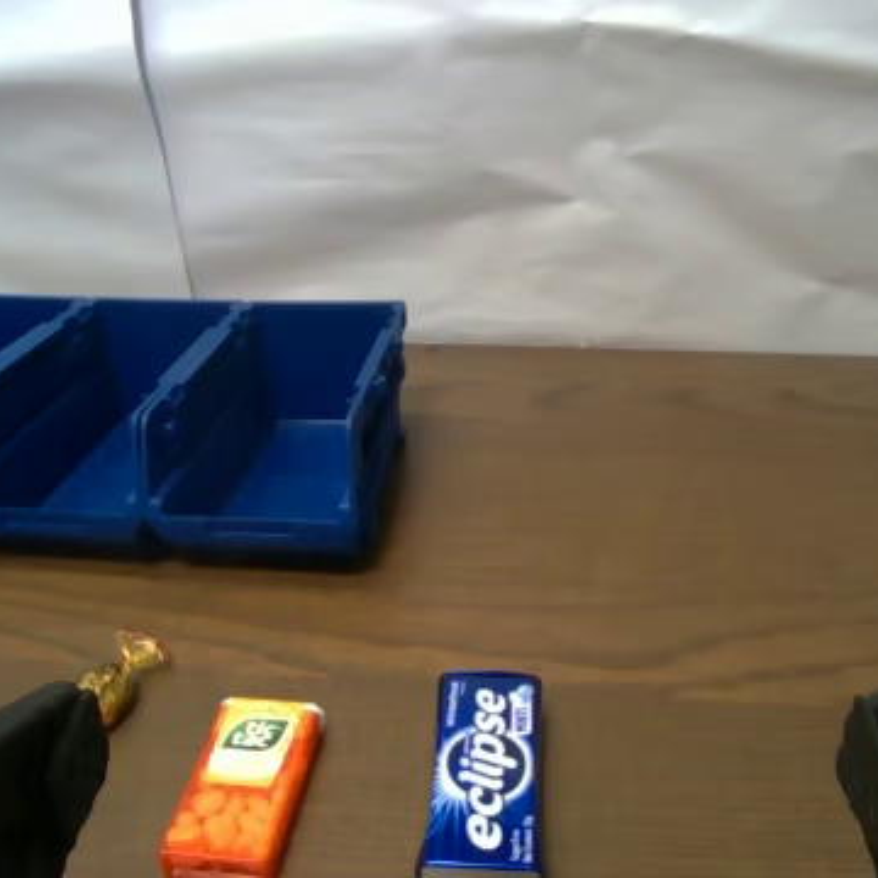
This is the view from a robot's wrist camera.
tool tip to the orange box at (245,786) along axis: 10.6 cm.
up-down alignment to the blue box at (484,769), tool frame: Down: 14.5 cm.
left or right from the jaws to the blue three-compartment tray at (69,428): Left.
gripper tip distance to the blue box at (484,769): 18.1 cm.
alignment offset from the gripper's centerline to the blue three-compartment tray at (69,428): Left: 24.4 cm, then down: 13.6 cm.
